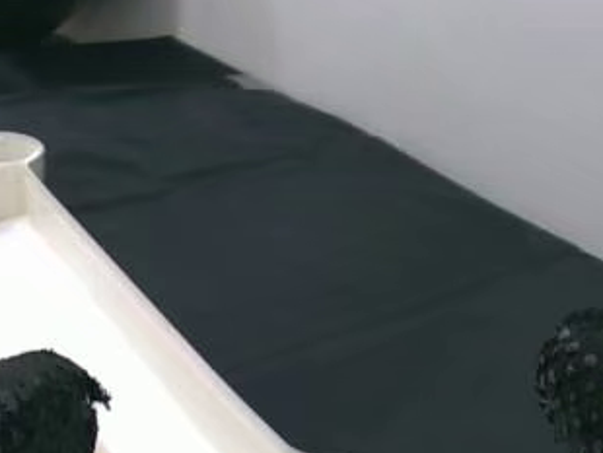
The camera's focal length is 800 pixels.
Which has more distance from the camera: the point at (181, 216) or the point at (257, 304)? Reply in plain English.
That's the point at (181, 216).

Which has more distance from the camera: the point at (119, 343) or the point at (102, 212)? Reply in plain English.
That's the point at (102, 212).

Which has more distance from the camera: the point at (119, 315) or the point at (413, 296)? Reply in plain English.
That's the point at (413, 296).

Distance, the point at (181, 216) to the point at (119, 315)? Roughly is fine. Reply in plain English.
Somewhere around 15 cm.

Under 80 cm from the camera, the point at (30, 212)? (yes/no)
yes

